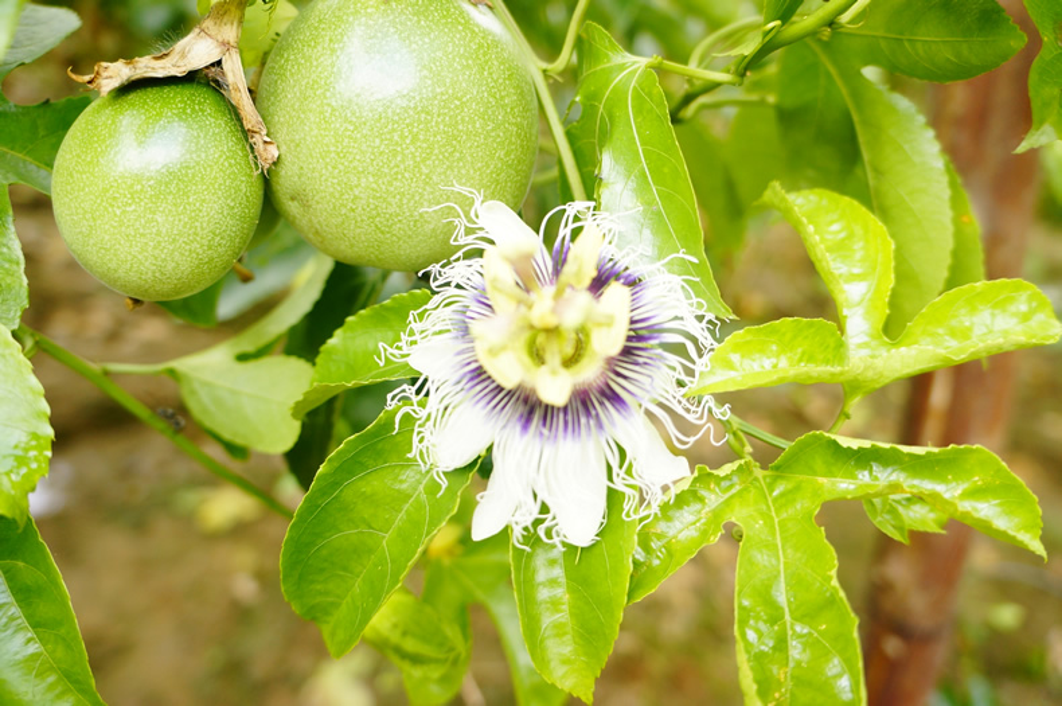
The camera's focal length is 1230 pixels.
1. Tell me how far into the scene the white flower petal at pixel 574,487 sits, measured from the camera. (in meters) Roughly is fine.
0.26 m
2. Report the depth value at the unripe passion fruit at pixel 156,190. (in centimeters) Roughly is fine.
26 cm
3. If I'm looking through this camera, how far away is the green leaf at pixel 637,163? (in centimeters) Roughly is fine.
26 cm
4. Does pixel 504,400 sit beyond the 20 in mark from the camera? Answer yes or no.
no
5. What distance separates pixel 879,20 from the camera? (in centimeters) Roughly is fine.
30 cm
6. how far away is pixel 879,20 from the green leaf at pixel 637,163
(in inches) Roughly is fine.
3 in
